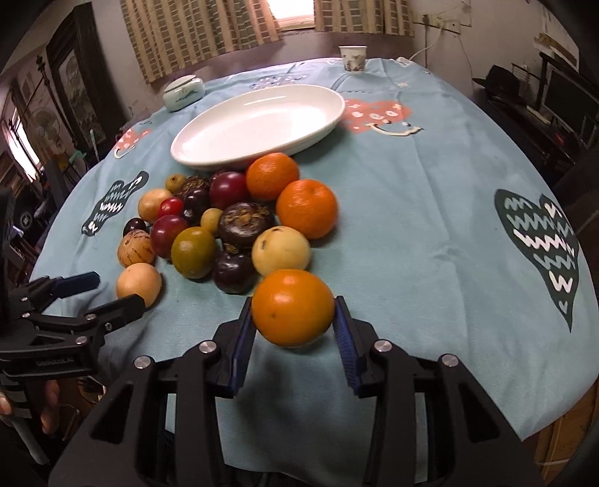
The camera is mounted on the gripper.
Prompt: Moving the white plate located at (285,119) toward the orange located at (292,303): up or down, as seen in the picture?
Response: Down

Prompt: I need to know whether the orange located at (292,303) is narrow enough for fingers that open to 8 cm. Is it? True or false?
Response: True

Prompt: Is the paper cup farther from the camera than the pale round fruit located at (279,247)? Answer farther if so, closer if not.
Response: Farther

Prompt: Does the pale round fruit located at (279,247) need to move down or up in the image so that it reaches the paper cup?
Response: Up

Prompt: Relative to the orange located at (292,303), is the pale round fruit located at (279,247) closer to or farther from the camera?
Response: Farther

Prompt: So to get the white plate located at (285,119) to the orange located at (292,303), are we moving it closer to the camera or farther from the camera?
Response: Closer

